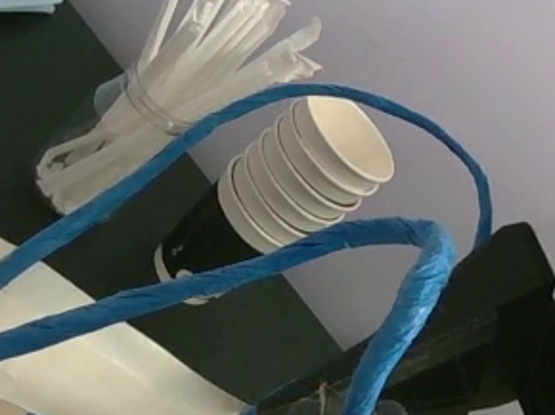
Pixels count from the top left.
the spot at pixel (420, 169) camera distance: 0.703 m
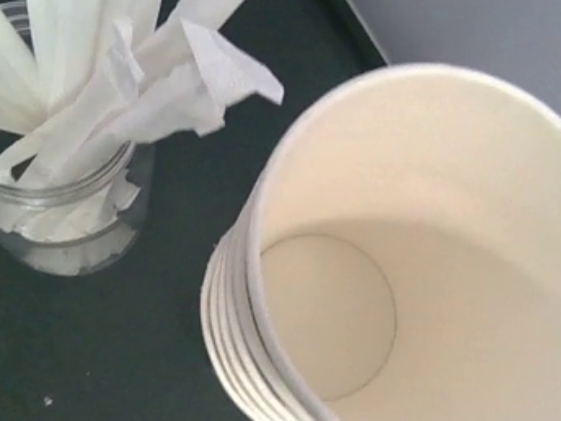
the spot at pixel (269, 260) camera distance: 0.233 m
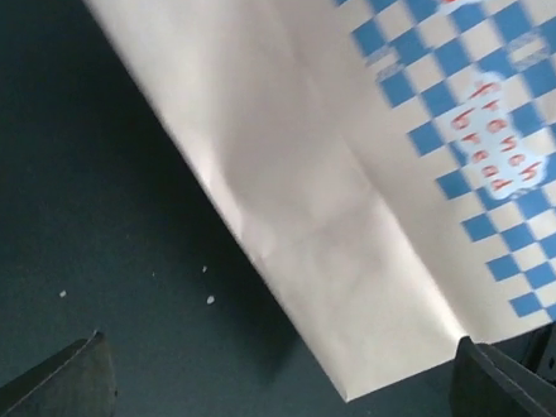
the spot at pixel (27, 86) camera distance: 0.248 m
